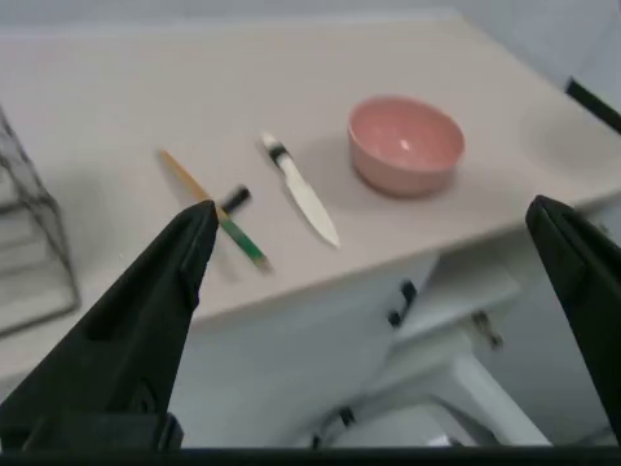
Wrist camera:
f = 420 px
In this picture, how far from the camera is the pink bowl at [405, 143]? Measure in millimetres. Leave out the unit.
578
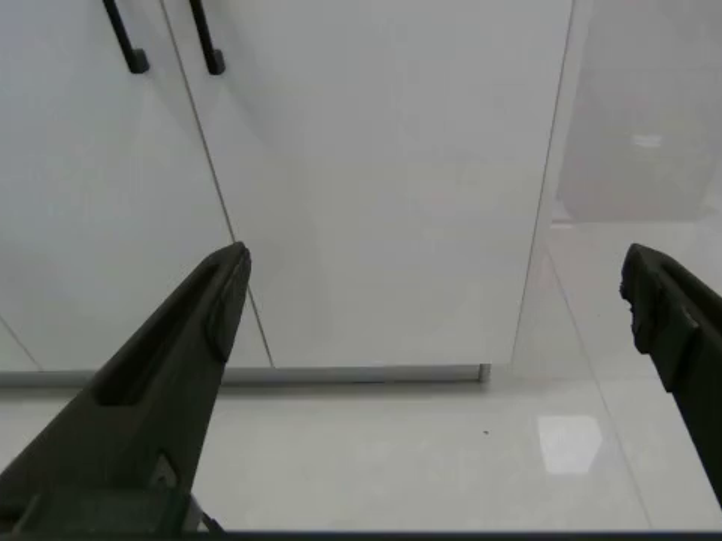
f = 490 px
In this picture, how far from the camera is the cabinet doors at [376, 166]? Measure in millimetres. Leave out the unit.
562
